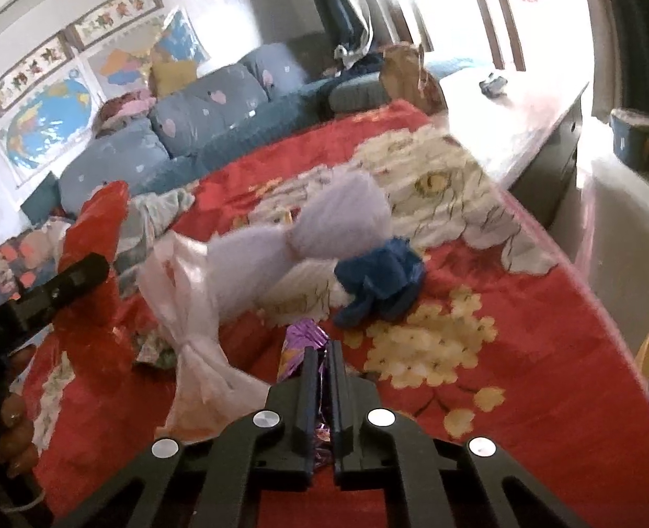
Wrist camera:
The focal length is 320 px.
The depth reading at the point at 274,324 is 10 in.
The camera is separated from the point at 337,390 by 4 in.
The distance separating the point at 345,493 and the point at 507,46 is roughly 103 in.
